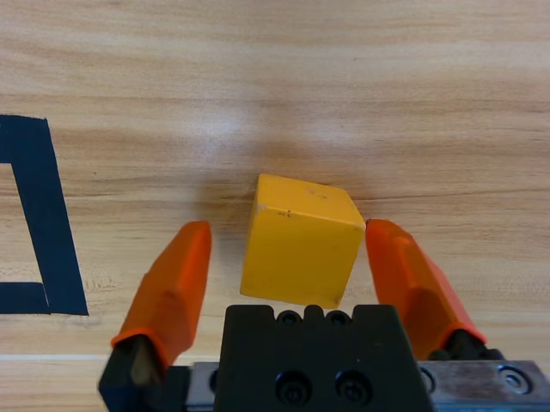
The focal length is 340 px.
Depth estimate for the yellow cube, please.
about 11.8 cm
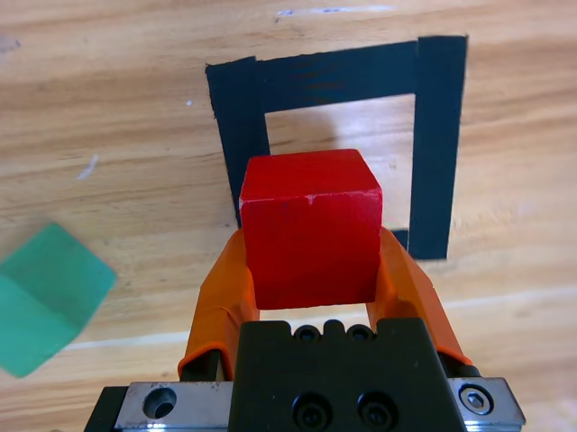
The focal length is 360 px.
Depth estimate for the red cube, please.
about 10.2 cm
